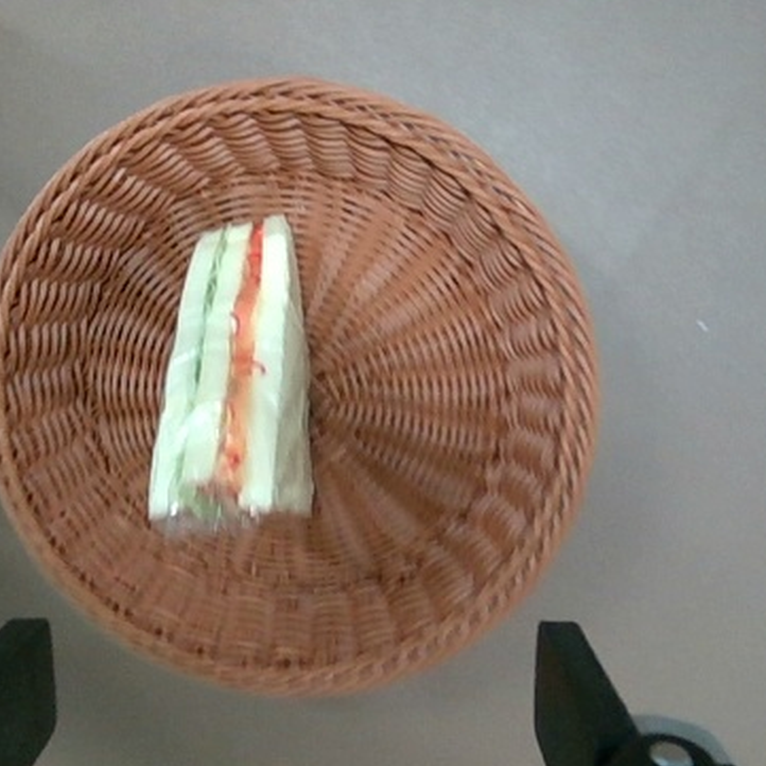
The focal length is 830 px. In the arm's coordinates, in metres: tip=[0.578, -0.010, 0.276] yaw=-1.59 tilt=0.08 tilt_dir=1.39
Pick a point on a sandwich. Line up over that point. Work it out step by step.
Sandwich: pixel (234, 378)
Spot straight below the gripper: (375, 396)
Gap right in the picture ≈ -0.054 m
Gap up in the picture ≈ 0.021 m
Picture right, in the arm's axes = (cos(yaw), sin(yaw)) = (cos(-1.59), sin(-1.59)) = (-0.019, -1.000)
Picture up, in the arm's axes = (-sin(yaw), cos(yaw)) = (1.000, -0.019)
Move = gap right × picture right + gap up × picture up = -0.054 × (-0.019, -1.000) + 0.021 × (1.000, -0.019) = (0.022, 0.054) m
New position = tip + move = (0.578, -0.010) + (0.022, 0.054) = (0.600, 0.044) m
Length of the move = √(0.022² + 0.054²) = 0.058 m
Lined up before moving (within 0.02 m)? 0.058 ≥ 0.02, so no
